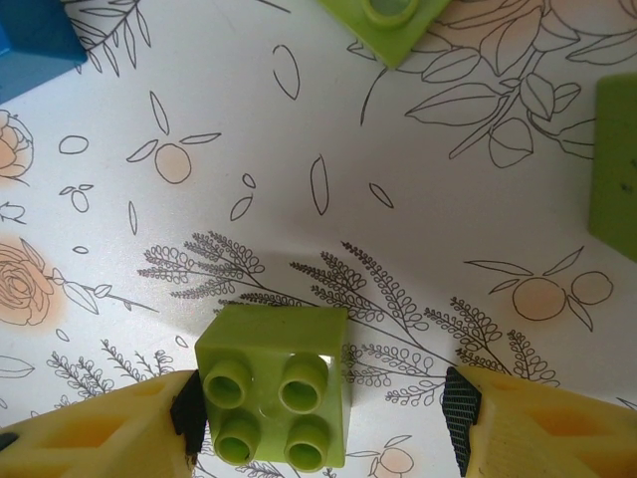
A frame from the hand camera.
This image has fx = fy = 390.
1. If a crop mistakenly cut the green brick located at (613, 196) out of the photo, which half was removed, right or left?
right
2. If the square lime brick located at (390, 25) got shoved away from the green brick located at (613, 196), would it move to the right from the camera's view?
no
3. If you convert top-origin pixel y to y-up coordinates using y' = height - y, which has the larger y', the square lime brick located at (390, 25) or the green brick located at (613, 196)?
the square lime brick
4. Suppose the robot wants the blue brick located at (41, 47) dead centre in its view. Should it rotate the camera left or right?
left
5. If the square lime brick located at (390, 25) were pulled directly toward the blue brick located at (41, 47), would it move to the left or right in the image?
left
